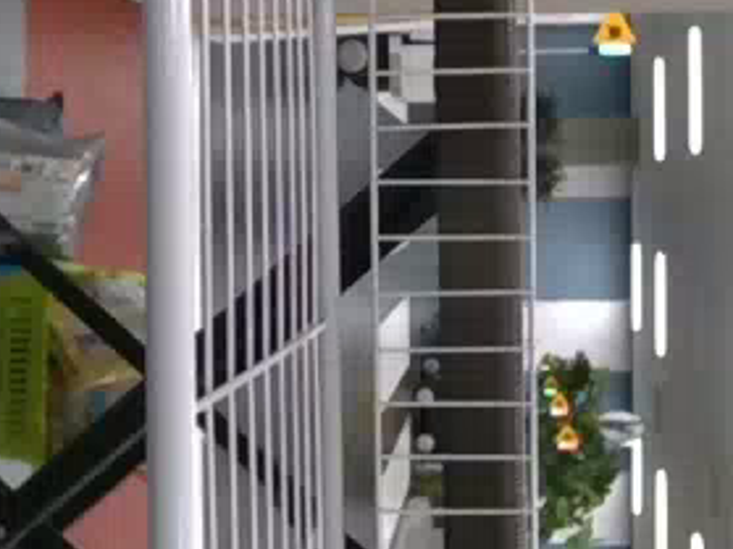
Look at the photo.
Input: Say the depth of pixel (484, 300).
Output: Around 0.497 m.
Input: Any idea how far pixel (487, 374) is from pixel (458, 137)?
Output: Around 0.114 m.
Input: How far is pixel (463, 206) from me, looking through this camera?
Output: Around 0.496 m.
Input: Report the depth value at pixel (35, 411).
Output: Around 1.223 m.
Input: is pixel (156, 334) behind pixel (487, 374) depth-wise
Output: No.
